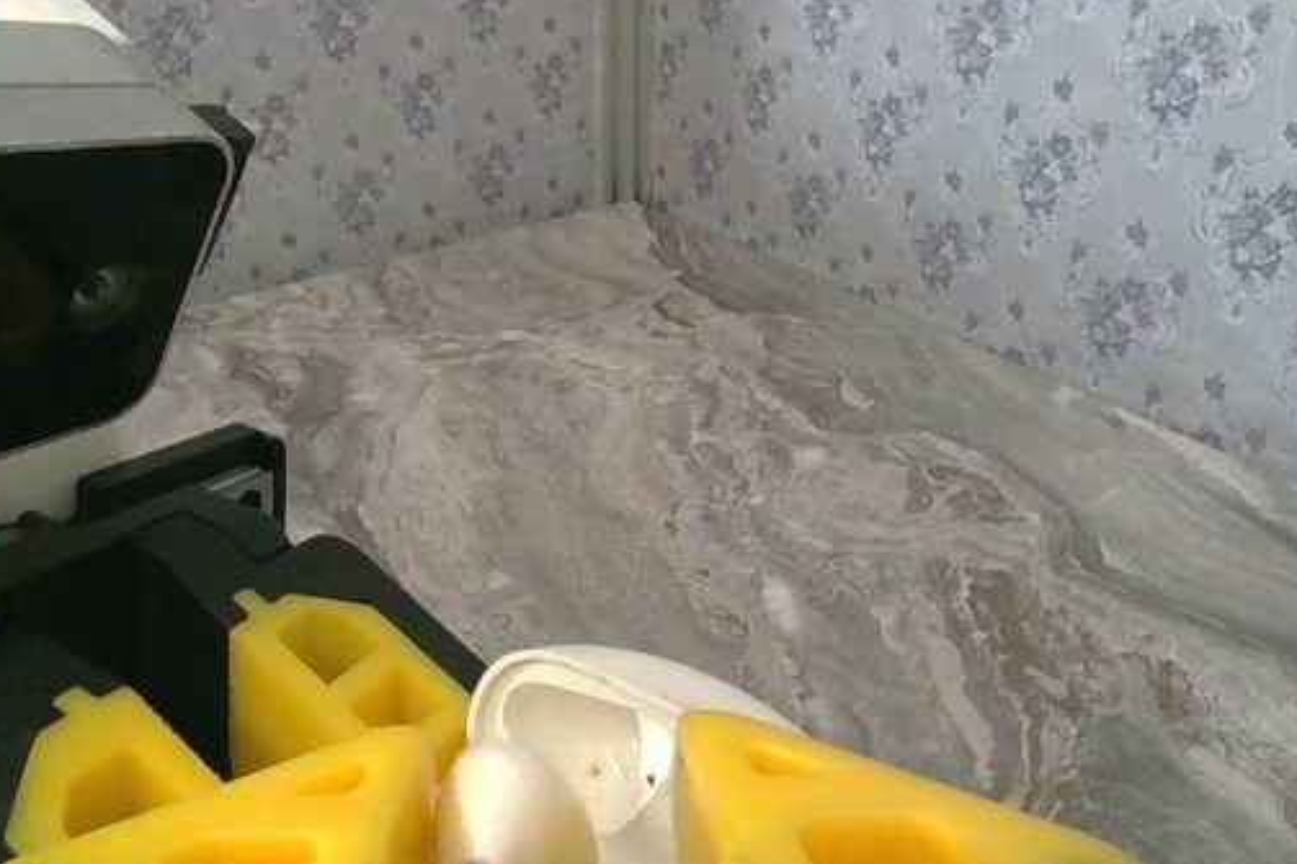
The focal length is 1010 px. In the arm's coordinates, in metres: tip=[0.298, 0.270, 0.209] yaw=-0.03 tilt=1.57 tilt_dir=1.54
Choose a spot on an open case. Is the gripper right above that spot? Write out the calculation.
Open case: at (622, 736)
Spot straight below the gripper: (559, 768)
Gap right in the image ≈ 0.006 m
Gap up in the image ≈ 0.010 m
Image right, in the arm's axes = (cos(yaw), sin(yaw)) = (cos(-0.03), sin(-0.03)) = (1.000, -0.030)
Image up, in the arm's axes = (-sin(yaw), cos(yaw)) = (0.030, 1.000)
Move = gap right × image right + gap up × image up = 0.006 × (1.000, -0.030) + 0.010 × (0.030, 1.000) = (0.006, 0.010) m
Goal = tip + move = (0.298, 0.270) + (0.006, 0.010) = (0.304, 0.280) m
Distance to move = √(0.006² + 0.010²) = 0.012 m
Lined up (within 0.02 m)? 0.012 < 0.02, so yes
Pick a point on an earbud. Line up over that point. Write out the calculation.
Earbud: at (506, 854)
Spot straight below the gripper: (559, 768)
Gap right in the image ≈ -0.005 m
Gap up in the image ≈ -0.011 m
Image right, in the arm's axes = (cos(yaw), sin(yaw)) = (cos(-0.03), sin(-0.03)) = (1.000, -0.030)
Image up, in the arm's axes = (-sin(yaw), cos(yaw)) = (0.030, 1.000)
Move = gap right × image right + gap up × image up = -0.005 × (1.000, -0.030) + (-0.011) × (0.030, 1.000) = (-0.005, -0.011) m
Goal = tip + move = (0.298, 0.270) + (-0.005, -0.011) = (0.293, 0.259) m
Distance to move = √((-0.005)² + (-0.011)²) = 0.012 m
Already lined up (within 0.02 m)? 0.012 < 0.02, so yes
